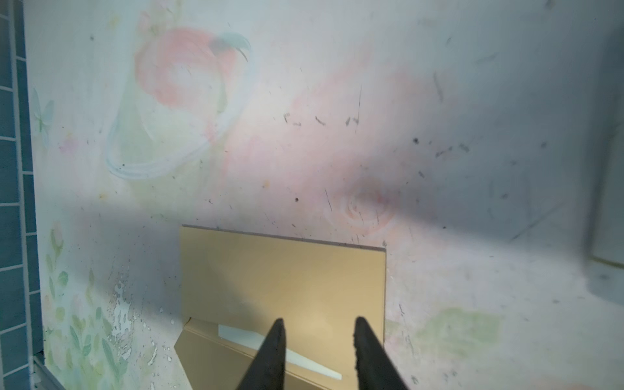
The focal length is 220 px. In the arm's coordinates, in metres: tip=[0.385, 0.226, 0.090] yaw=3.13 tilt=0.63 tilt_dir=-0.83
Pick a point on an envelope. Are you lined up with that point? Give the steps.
Envelope: pixel (283, 270)
Going straight down, the gripper lands at: (359, 276)
Gap right in the image ≈ -0.067 m
Gap up in the image ≈ -0.005 m (measured in the arm's xy plane; from this camera angle, the point appears above the landing spot)
Image right, in the arm's axes = (cos(yaw), sin(yaw)) = (cos(3.13), sin(3.13)) = (-1.000, 0.012)
Image up, in the arm's axes = (-sin(yaw), cos(yaw)) = (-0.012, -1.000)
Move = gap right · image right + gap up · image up = -0.067 · (-1.000, 0.012) + (-0.005) · (-0.012, -1.000) = (0.067, 0.004) m
Target = tip + move = (0.385, 0.226) + (0.067, 0.004) = (0.452, 0.230) m
Length of the move = √(0.067² + 0.004²) = 0.067 m
Lined up (within 0.02 m)? 0.067 ≥ 0.02, so no
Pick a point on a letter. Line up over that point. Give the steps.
Letter: pixel (243, 334)
Going straight down, the gripper lands at: (359, 276)
Gap right in the image ≈ -0.115 m
Gap up in the image ≈ -0.069 m
Image right, in the arm's axes = (cos(yaw), sin(yaw)) = (cos(3.13), sin(3.13)) = (-1.000, 0.012)
Image up, in the arm's axes = (-sin(yaw), cos(yaw)) = (-0.012, -1.000)
Move = gap right · image right + gap up · image up = -0.115 · (-1.000, 0.012) + (-0.069) · (-0.012, -1.000) = (0.116, 0.068) m
Target = tip + move = (0.385, 0.226) + (0.116, 0.068) = (0.501, 0.294) m
Length of the move = √(0.116² + 0.068²) = 0.134 m
Lined up already (within 0.02 m)? 0.134 ≥ 0.02, so no
